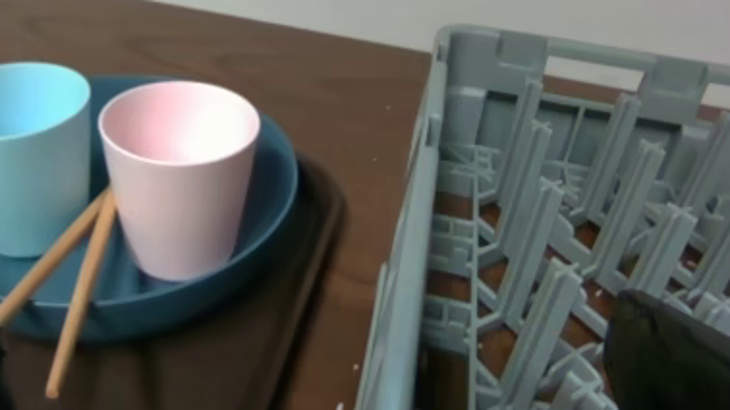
Operator: In the camera's view, would moving the gripper a little to the left bring it sideways nearer to the pink cup at (180, 124)?
Robot: Yes
Operator: With x increasing rightward, is the step dx from the light-blue cup at (8, 115) to the image centre positive?
Robot: Yes
Operator: If this photo were flipped vertically, which side of the pink cup at (180, 124) would the light-blue cup at (8, 115) appear on, left or right?
Robot: Left
